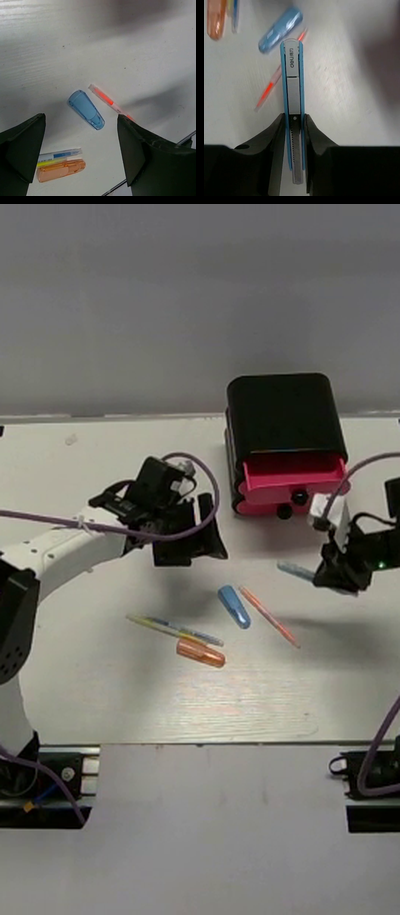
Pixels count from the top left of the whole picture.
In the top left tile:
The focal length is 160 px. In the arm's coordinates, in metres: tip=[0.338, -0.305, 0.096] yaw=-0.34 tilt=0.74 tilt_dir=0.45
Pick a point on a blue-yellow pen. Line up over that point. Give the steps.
Blue-yellow pen: at (59, 155)
Going straight down, the gripper lands at: (50, 93)
Gap right in the image ≈ 0.006 m
Gap up in the image ≈ -0.106 m
Image right, in the arm's axes = (cos(yaw), sin(yaw)) = (cos(-0.34), sin(-0.34)) = (0.943, -0.333)
Image up, in the arm's axes = (-sin(yaw), cos(yaw)) = (0.333, 0.943)
Move = gap right * image right + gap up * image up = 0.006 * (0.943, -0.333) + (-0.106) * (0.333, 0.943) = (-0.030, -0.102) m
Target = tip + move = (0.338, -0.305) + (-0.030, -0.102) = (0.308, -0.407) m
Distance to move = sqrt((-0.030)^2 + (-0.102)^2) = 0.106 m
Lined up before the move (within 0.02 m)? 0.106 >= 0.02, so no
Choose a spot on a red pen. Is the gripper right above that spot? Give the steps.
Red pen: at (109, 102)
Going straight down, the gripper lands at: (50, 93)
Gap right in the image ≈ 0.096 m
Gap up in the image ≈ -0.032 m
Image right, in the arm's axes = (cos(yaw), sin(yaw)) = (cos(-0.34), sin(-0.34)) = (0.943, -0.333)
Image up, in the arm's axes = (-sin(yaw), cos(yaw)) = (0.333, 0.943)
Move = gap right * image right + gap up * image up = 0.096 * (0.943, -0.333) + (-0.032) * (0.333, 0.943) = (0.080, -0.062) m
Target = tip + move = (0.338, -0.305) + (0.080, -0.062) = (0.418, -0.367) m
Distance to move = sqrt(0.080^2 + (-0.062)^2) = 0.101 m
Lined up (within 0.02 m)? 0.101 >= 0.02, so no
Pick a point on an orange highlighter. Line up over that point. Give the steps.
Orange highlighter: at (60, 170)
Going straight down, the gripper lands at: (50, 93)
Gap right in the image ≈ 0.005 m
Gap up in the image ≈ -0.131 m
Image right, in the arm's axes = (cos(yaw), sin(yaw)) = (cos(-0.34), sin(-0.34)) = (0.943, -0.333)
Image up, in the arm's axes = (-sin(yaw), cos(yaw)) = (0.333, 0.943)
Move = gap right * image right + gap up * image up = 0.005 * (0.943, -0.333) + (-0.131) * (0.333, 0.943) = (-0.039, -0.125) m
Target = tip + move = (0.338, -0.305) + (-0.039, -0.125) = (0.299, -0.430) m
Distance to move = sqrt((-0.039)^2 + (-0.125)^2) = 0.131 m
Lined up before the move (within 0.02 m)? 0.131 >= 0.02, so no
